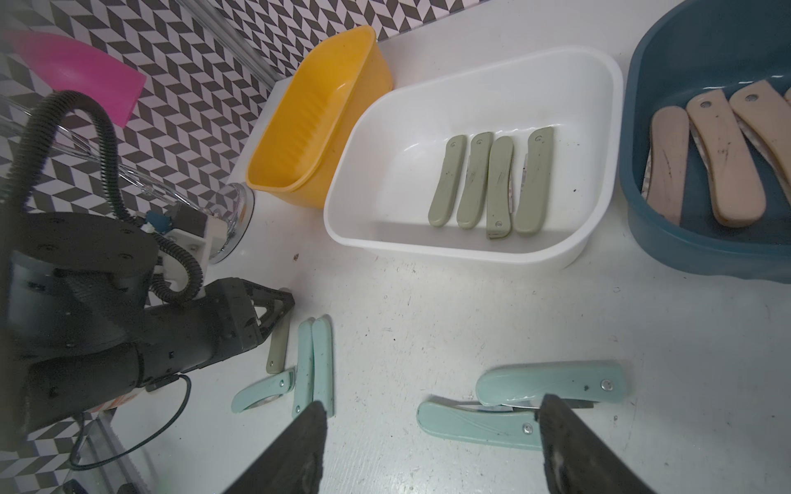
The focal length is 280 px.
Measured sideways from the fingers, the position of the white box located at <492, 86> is 6.9 centimeters right.
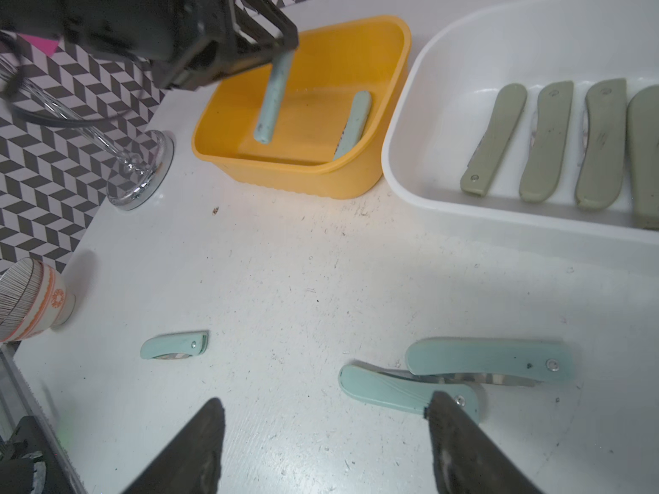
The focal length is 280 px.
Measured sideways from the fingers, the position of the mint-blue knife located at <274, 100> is 2.9 centimeters left.
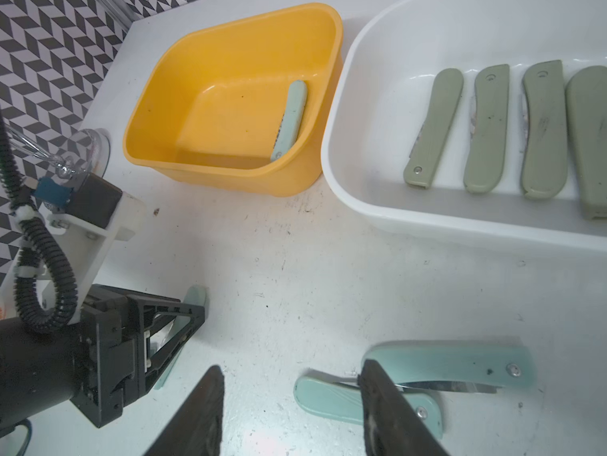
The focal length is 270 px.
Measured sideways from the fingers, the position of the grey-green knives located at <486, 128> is 15.8 centimeters right.
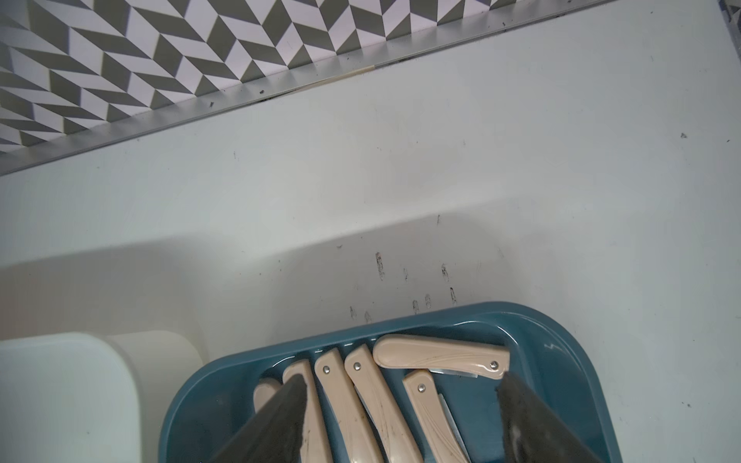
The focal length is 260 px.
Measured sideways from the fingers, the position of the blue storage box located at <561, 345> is 9.4 centimeters right.
